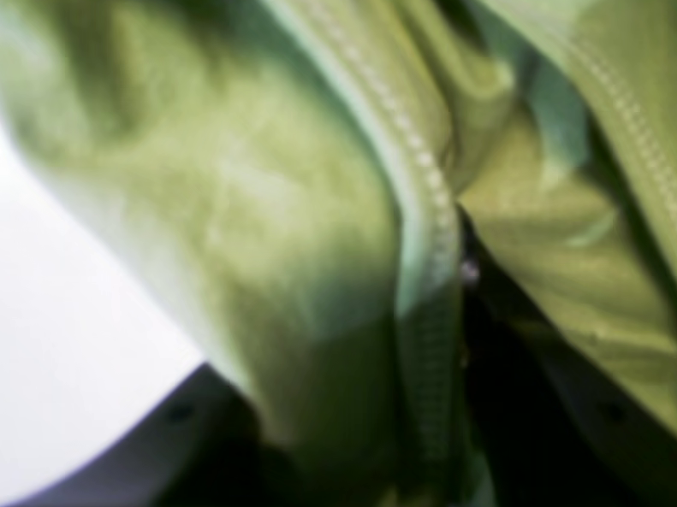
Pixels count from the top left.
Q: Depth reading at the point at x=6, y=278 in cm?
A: 15.6 centimeters.
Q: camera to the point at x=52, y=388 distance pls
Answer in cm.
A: 17.6 centimeters.
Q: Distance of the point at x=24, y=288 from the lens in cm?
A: 15.6 centimeters.
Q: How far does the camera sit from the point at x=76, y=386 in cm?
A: 17.0 centimeters.
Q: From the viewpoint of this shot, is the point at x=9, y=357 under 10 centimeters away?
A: No.
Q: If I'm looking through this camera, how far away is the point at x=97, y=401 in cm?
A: 17.1 centimeters.
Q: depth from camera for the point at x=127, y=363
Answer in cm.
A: 15.7 centimeters.
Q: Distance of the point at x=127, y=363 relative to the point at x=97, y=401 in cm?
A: 2.6 centimeters.
